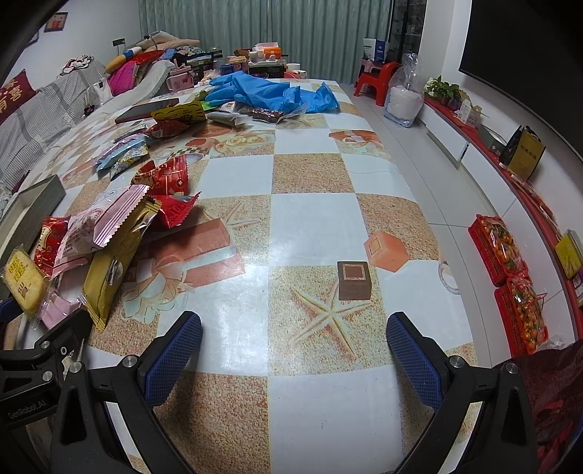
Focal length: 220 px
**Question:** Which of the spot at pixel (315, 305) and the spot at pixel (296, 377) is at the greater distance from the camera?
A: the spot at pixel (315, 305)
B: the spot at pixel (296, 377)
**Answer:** A

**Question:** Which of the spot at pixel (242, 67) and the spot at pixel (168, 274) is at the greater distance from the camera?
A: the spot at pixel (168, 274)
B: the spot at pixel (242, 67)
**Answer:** B

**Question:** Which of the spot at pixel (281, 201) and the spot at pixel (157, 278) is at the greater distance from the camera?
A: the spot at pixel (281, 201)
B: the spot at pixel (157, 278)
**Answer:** A

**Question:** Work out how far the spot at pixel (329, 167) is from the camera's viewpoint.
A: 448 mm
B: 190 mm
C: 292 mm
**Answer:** B

